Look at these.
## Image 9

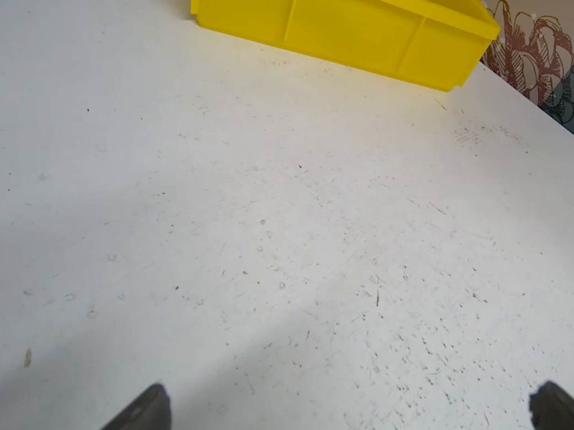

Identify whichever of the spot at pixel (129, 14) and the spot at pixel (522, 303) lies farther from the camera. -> The spot at pixel (129, 14).
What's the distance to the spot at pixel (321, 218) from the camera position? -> 0.287 m.
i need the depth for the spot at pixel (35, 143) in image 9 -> 0.269 m.
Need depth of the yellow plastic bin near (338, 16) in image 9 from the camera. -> 0.395 m.
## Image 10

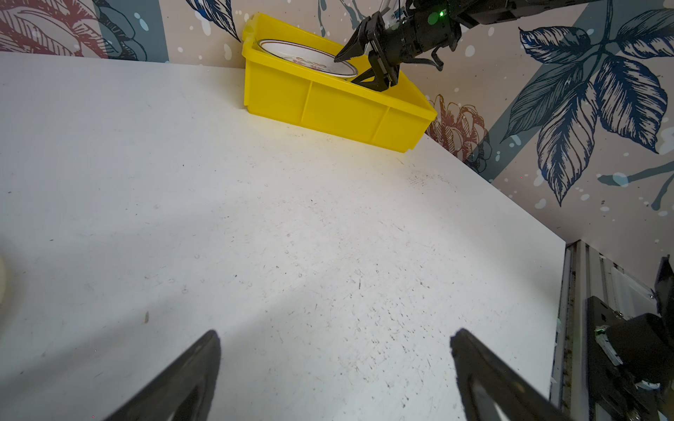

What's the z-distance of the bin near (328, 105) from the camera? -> 0.421 m.
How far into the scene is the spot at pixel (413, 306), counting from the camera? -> 0.268 m.
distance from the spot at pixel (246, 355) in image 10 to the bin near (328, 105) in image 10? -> 0.368 m.
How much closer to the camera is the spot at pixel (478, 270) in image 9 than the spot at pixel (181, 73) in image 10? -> 0.136 m.
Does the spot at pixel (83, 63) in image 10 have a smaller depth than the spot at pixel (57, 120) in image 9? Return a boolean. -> False
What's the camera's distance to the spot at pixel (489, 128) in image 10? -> 0.606 m.
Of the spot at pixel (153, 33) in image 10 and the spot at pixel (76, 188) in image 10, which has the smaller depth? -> The spot at pixel (76, 188) in image 10.
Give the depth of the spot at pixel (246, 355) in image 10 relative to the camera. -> 0.184 m.
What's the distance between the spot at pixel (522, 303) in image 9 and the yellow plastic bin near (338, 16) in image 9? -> 0.328 m.
